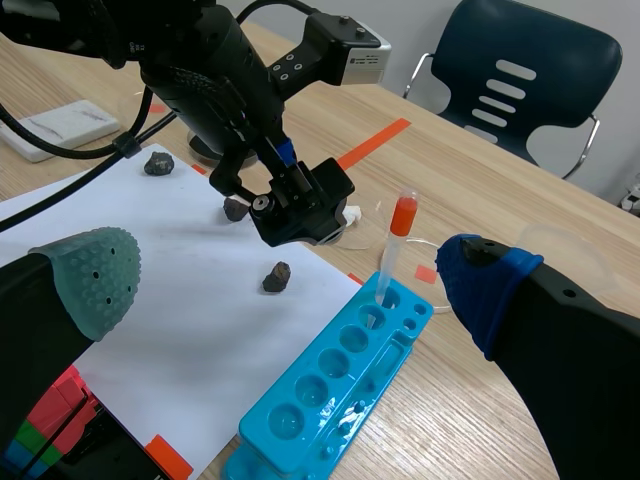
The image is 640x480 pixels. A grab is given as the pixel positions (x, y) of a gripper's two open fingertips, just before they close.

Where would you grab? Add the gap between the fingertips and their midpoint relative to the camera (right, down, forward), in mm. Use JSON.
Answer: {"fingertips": [[262, 269], [293, 295]], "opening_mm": 39, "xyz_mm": [-44, 40, 355]}

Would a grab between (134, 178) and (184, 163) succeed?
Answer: Yes

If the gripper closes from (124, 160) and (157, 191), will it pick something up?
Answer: No

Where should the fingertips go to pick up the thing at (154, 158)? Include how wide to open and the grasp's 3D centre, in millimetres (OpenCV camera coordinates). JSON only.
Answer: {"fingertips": [[148, 152], [177, 183]], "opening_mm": 63, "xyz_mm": [-180, -77, 427]}

